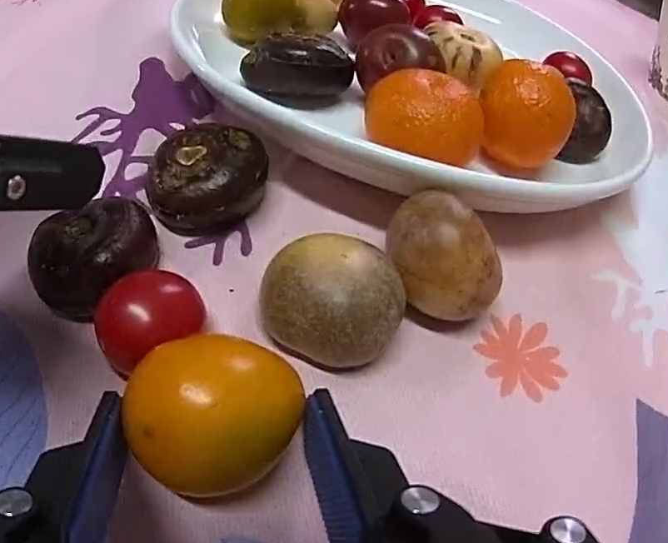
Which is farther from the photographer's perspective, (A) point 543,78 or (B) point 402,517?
(A) point 543,78

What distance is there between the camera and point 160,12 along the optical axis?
0.920ft

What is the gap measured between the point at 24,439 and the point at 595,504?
16.5 centimetres

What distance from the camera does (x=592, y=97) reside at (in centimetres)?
21.9

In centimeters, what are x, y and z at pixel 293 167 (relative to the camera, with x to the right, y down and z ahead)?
(-1.5, -4.1, 19.9)

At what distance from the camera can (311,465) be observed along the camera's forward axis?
11.2 cm

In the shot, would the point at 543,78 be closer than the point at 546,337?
No

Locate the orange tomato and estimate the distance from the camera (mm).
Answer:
[211, 413], 99 mm

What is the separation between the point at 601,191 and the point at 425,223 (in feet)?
0.254

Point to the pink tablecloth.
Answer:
[642, 480]

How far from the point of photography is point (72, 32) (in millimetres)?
259

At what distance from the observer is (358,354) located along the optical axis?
0.450ft

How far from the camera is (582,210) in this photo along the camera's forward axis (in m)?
0.216

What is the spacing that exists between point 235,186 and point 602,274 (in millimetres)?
149

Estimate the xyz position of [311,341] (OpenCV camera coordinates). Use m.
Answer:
(-0.006, 0.019, 0.136)

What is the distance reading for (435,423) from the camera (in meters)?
0.140

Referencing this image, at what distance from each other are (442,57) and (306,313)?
139mm

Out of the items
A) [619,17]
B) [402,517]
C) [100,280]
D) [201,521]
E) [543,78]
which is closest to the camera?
[402,517]

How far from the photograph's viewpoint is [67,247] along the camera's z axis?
0.136 m

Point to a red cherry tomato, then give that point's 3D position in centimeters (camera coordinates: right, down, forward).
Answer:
(148,314), at (-4.7, 1.1, 12.4)
